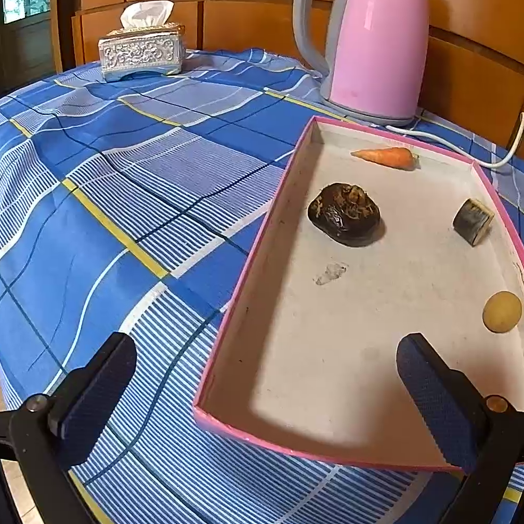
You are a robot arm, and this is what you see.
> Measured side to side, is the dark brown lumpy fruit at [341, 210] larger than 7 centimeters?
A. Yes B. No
B. No
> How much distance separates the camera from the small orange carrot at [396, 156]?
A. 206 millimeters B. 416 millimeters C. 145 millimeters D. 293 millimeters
D. 293 millimeters
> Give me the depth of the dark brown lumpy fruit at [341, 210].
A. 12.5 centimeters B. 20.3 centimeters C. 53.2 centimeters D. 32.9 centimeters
B. 20.3 centimeters
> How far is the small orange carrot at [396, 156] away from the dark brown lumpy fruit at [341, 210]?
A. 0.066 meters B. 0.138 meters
B. 0.138 meters
